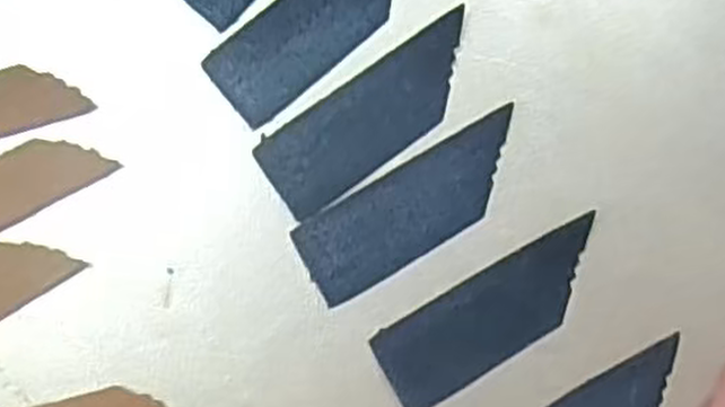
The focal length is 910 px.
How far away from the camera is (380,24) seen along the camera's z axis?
0.794 feet

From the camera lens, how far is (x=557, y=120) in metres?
0.24

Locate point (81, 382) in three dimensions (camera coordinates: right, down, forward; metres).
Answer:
(-0.070, 0.045, 0.228)

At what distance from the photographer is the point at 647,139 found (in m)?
0.24

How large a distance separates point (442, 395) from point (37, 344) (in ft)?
0.34

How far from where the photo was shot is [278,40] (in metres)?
0.24

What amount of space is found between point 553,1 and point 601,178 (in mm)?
50

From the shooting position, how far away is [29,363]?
0.745 ft

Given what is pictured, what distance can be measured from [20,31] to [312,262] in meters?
0.10

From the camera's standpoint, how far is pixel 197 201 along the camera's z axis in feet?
0.77

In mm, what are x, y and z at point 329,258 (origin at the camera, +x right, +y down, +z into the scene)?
(-9, 14, 234)

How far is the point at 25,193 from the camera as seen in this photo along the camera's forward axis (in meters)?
0.23

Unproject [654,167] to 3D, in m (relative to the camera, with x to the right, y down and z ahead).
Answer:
(0.077, -0.010, 0.240)

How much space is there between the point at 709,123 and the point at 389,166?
0.09 m

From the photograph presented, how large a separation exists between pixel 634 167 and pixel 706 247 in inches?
1.11

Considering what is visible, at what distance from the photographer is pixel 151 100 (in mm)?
236

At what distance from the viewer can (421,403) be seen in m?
0.23

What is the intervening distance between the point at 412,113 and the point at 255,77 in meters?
0.04
